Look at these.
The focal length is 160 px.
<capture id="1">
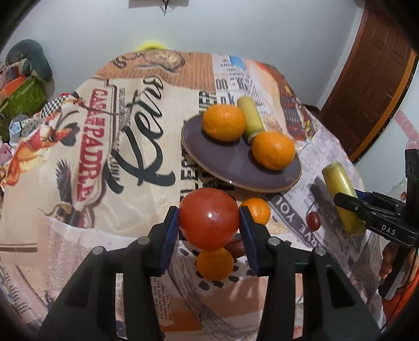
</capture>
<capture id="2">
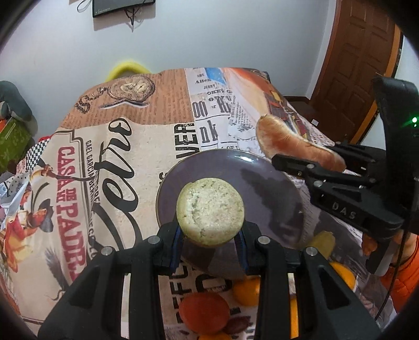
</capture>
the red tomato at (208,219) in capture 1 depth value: 104 mm
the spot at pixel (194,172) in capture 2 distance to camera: 228 mm
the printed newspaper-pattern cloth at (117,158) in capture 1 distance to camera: 184 mm
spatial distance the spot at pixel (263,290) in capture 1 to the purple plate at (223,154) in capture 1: 183 mm
